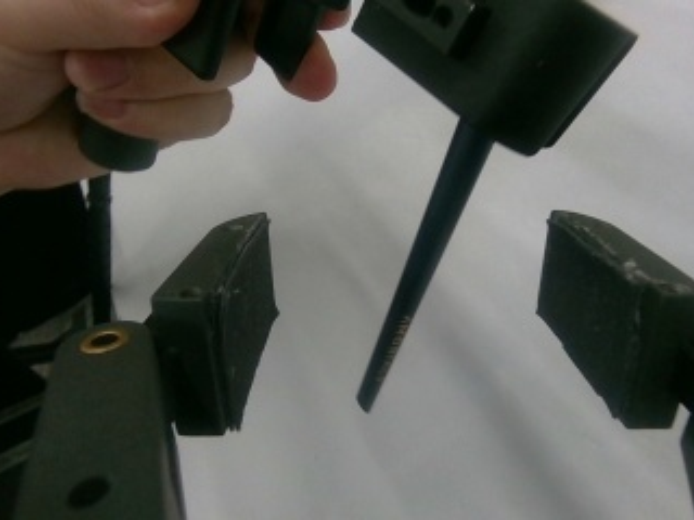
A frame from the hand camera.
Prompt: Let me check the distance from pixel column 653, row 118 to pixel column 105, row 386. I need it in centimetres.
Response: 23.4 cm

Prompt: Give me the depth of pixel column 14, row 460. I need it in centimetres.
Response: 28.9 cm

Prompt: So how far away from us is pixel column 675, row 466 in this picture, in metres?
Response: 0.135 m

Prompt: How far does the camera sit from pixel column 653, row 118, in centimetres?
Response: 20.3 cm

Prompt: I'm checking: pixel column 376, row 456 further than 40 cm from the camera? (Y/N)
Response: N

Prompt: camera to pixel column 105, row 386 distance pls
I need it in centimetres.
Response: 6.4 cm

